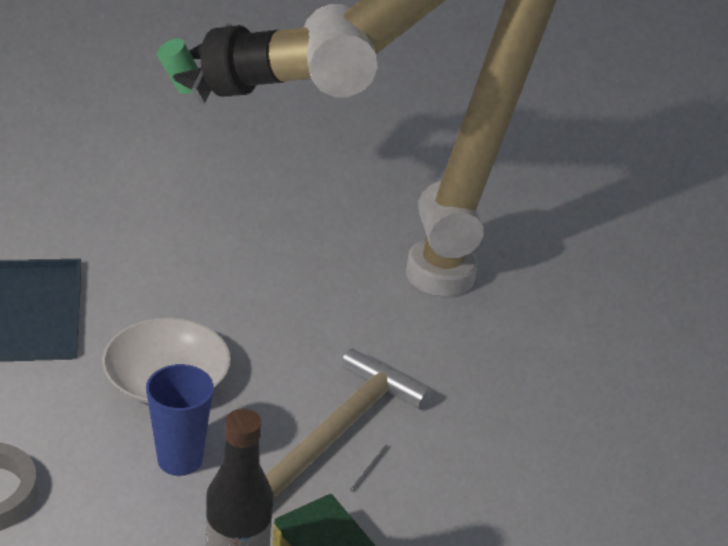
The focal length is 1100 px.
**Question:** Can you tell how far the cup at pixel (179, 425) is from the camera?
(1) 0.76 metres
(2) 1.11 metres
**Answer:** 2

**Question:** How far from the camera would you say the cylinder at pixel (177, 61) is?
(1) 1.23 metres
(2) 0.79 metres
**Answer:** 1

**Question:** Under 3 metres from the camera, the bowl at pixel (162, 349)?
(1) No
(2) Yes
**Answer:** 2

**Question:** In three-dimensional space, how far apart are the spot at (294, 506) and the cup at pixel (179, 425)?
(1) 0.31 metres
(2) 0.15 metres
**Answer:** 2

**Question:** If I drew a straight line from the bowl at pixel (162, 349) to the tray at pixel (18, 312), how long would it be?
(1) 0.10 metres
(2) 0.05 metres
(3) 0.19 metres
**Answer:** 3

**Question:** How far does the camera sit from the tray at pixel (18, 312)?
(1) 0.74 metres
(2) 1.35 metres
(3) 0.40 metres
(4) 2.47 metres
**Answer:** 2

